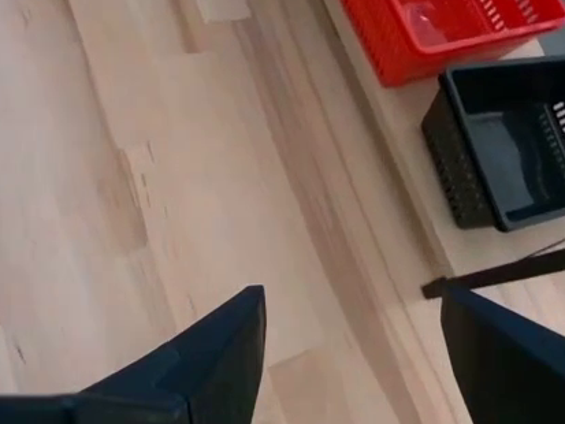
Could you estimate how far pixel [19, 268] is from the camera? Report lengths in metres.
Depth: 0.284 m.
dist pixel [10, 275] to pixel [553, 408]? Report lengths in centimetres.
Close to 30.1 cm.
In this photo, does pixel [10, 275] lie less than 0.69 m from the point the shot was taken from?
Yes
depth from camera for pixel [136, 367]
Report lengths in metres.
0.066 m.
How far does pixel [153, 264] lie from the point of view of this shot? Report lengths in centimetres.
Pixel [153, 264] sits about 30.4 cm away.
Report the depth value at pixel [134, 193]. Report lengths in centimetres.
Maybe 31.5 cm.
